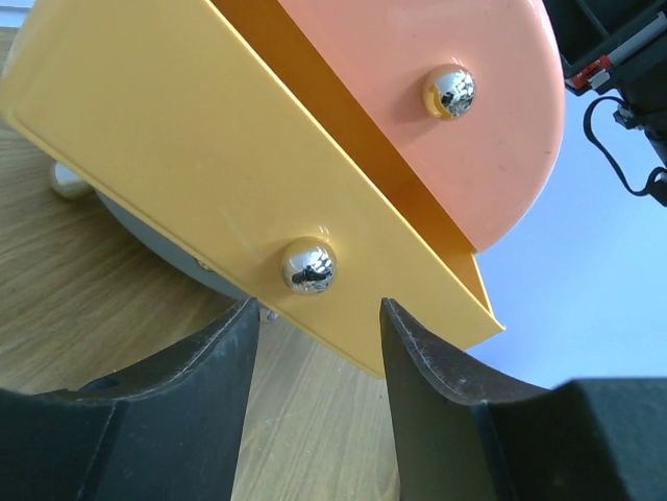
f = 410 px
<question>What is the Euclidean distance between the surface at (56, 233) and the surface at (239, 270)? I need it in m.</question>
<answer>Approximately 0.138m</answer>
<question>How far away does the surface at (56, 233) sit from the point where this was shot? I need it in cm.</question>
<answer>Approximately 22.9cm</answer>
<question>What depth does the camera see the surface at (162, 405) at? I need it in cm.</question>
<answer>Approximately 6.6cm</answer>
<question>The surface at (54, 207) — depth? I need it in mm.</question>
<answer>Approximately 234mm</answer>
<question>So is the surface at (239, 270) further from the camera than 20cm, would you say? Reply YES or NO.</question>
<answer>NO</answer>
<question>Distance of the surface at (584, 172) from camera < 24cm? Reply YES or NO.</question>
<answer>NO</answer>
